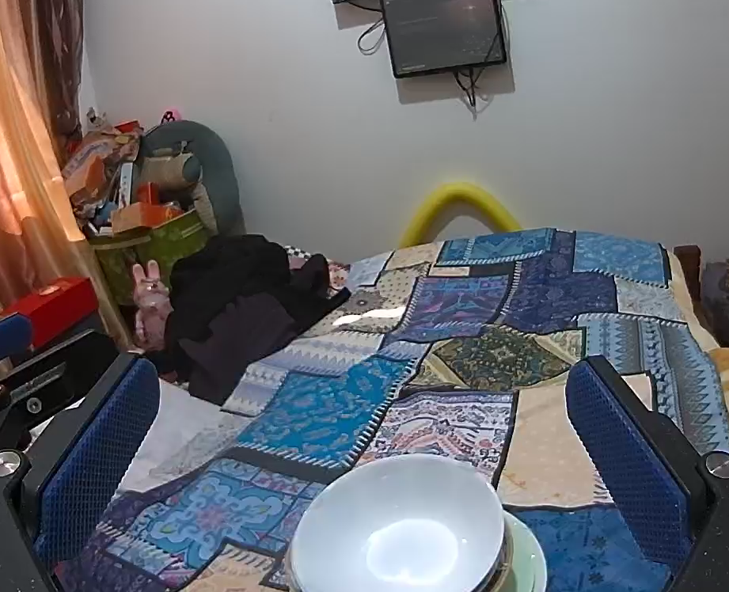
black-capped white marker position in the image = no black-capped white marker in this image
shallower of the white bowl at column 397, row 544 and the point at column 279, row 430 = white bowl at column 397, row 544
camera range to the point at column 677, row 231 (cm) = 155
